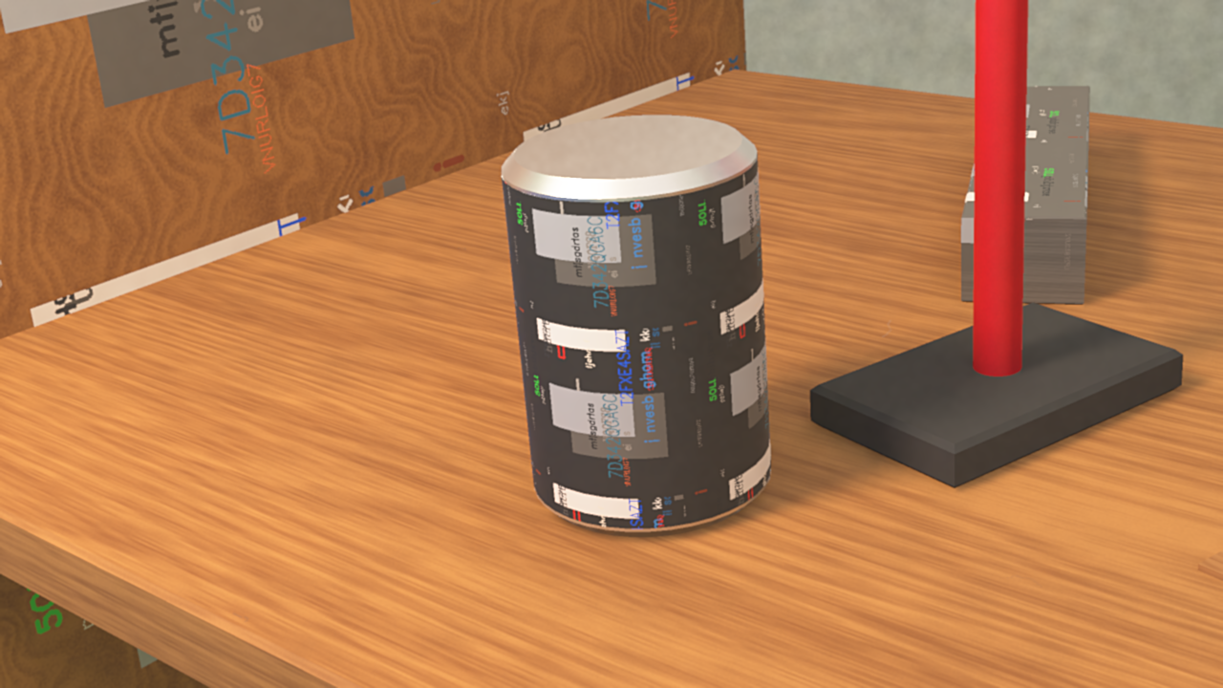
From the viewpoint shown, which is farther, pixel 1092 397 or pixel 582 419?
pixel 1092 397

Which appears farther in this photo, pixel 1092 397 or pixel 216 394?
pixel 216 394

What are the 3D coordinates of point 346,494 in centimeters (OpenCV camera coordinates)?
(-8.5, 4.8, 53.8)

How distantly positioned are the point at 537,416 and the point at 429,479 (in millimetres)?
62

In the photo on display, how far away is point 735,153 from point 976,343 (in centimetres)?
12.6

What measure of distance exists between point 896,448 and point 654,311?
106 millimetres

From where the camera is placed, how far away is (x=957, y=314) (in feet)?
2.093

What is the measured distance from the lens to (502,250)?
2.450 ft

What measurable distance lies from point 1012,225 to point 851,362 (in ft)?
0.315

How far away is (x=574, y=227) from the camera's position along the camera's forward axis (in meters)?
0.460

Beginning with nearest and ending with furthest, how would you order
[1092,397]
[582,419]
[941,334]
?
[582,419] < [1092,397] < [941,334]

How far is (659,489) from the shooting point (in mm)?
486

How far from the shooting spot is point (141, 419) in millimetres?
605

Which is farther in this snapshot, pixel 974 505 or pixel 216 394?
pixel 216 394

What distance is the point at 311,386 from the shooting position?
62.1cm

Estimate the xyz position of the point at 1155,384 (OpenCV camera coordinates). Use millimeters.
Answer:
(178, 13, 552)

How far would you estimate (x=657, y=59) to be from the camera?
38.25 inches

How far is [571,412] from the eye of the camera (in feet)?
1.589

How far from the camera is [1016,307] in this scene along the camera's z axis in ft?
1.769

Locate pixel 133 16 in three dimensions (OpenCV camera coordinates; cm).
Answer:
(-20.1, -13.8, 70.8)

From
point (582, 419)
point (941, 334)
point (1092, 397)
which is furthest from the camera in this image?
point (941, 334)

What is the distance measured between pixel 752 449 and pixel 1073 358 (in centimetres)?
12.7

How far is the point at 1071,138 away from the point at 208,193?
37.9 centimetres
